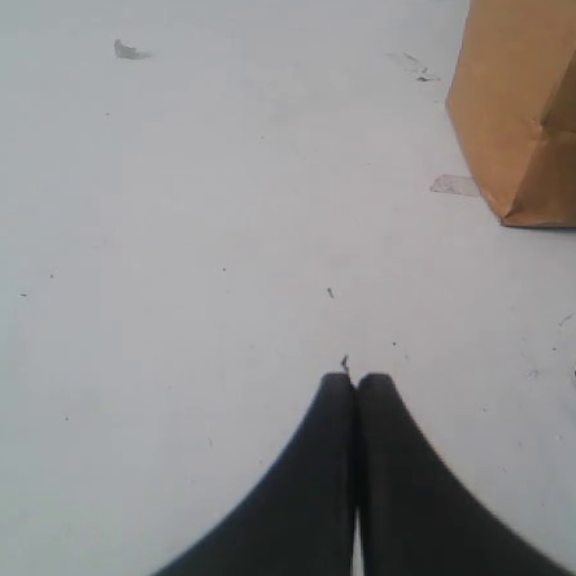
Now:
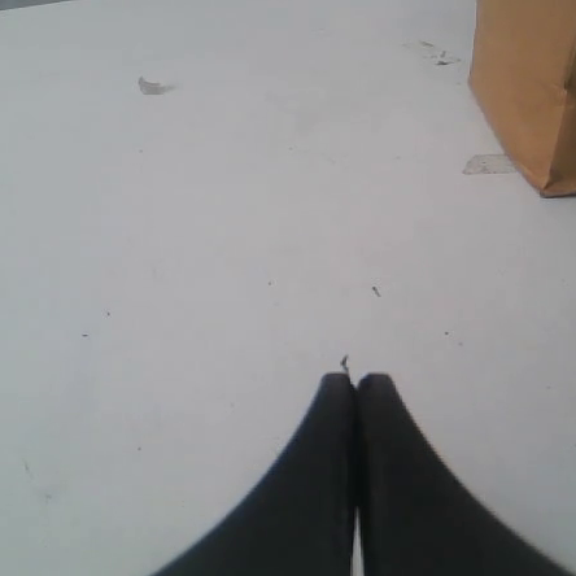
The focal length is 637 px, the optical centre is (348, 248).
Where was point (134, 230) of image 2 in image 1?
[90, 194]
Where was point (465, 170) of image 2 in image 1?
[432, 187]
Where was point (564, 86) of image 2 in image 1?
[541, 122]
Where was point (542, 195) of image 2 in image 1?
[502, 223]
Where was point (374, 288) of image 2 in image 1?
[328, 290]
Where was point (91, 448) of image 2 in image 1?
[16, 412]
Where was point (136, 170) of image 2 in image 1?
[101, 133]
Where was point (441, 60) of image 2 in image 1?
[422, 76]
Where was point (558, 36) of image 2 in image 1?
[542, 74]
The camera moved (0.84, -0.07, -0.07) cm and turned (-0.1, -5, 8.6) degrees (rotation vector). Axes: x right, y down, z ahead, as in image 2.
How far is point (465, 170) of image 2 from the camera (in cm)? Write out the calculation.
Same point in image 1: (432, 187)
Lens distortion: small
Corrected for the turn = (432, 187) rotated by (0.1, 5, -8.6) degrees = (479, 169)
Shift in x = 479 - 465 = 14 px
Pixels from centre = 479 - 348 = 131 px
Depth = (focal length * move right - pixels from centre * move ahead) / shift = (637 * 0.84 - 131 * (-0.07)) / 14 = (535.08 - (-9.17)) / 14 = 544.25 / 14 = 38.9 cm
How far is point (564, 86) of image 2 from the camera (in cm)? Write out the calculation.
Same point in image 1: (541, 122)
Lens distortion: small
Corrected for the turn = (541, 122) rotated by (0.1, 5, -8.6) degrees = (581, 85)
Shift in x = 581 - 564 = 17 px
Pixels from centre = 581 - 348 = 233 px
Depth = (focal length * move right - pixels from centre * move ahead) / shift = (637 * 0.84 - 233 * (-0.07)) / 17 = (535.08 - (-16.31)) / 17 = 551.39 / 17 = 32.4 cm
